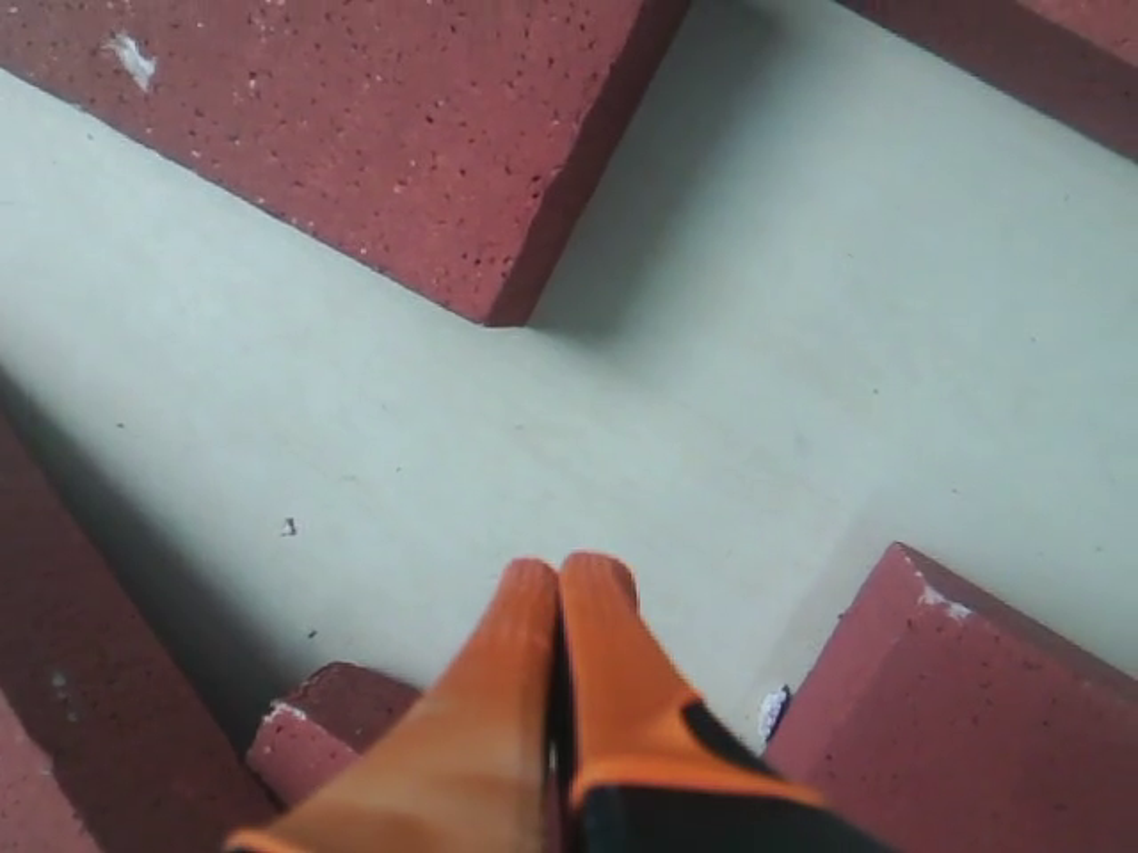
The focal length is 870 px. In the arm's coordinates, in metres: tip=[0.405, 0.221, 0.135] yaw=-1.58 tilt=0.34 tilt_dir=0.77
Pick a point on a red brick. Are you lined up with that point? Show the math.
Red brick: at (116, 763)
Going straight down, the gripper lands at: (676, 441)
Offset right in the picture ≈ -0.128 m
Offset up in the picture ≈ -0.075 m
Picture right, in the arm's axes = (cos(yaw), sin(yaw)) = (cos(-1.58), sin(-1.58)) = (-0.009, -1.000)
Picture up, in the arm's axes = (-sin(yaw), cos(yaw)) = (1.000, -0.009)
Move = offset right · picture right + offset up · picture up = -0.128 · (-0.009, -1.000) + (-0.075) · (1.000, -0.009) = (-0.074, 0.129) m
Target = tip + move = (0.405, 0.221) + (-0.074, 0.129) = (0.331, 0.350) m
Distance to move = √((-0.074)² + 0.129²) = 0.149 m
Lined up (within 0.02 m)? 0.149 ≥ 0.02, so no
